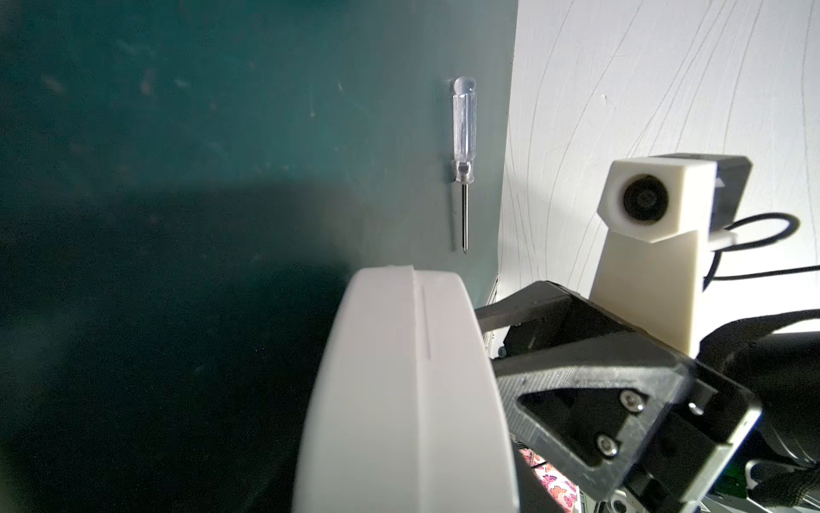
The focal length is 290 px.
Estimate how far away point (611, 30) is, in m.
0.466
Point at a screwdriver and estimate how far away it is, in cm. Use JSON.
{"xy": [465, 84], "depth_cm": 20.2}
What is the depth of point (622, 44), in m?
0.465
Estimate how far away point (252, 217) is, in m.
0.073
